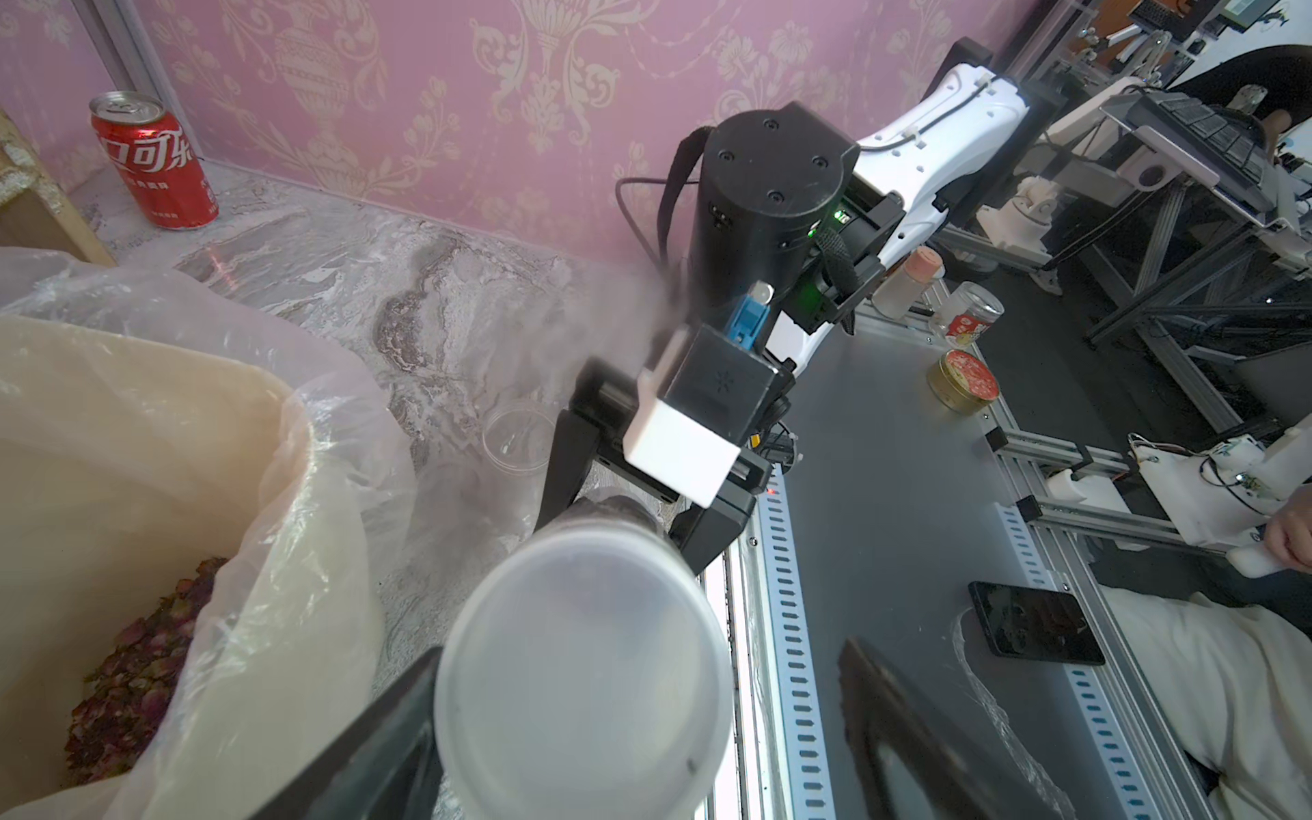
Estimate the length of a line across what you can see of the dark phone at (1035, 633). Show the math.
True size ≈ 8.9 cm
Edge pixels: (1032, 659), (1041, 589)
Size in the image = √((1041 - 1032)² + (659 - 589)²) = 71 px
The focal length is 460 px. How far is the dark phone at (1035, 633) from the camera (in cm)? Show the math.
Distance from the camera = focal length · true size / size in the image = 460 · 8.9 / 71 = 57.7 cm
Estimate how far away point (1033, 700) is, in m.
0.50
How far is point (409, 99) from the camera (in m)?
0.60
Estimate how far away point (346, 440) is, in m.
0.19
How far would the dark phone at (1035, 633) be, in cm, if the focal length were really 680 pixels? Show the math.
Distance from the camera = focal length · true size / size in the image = 680 · 8.9 / 71 = 85.2 cm
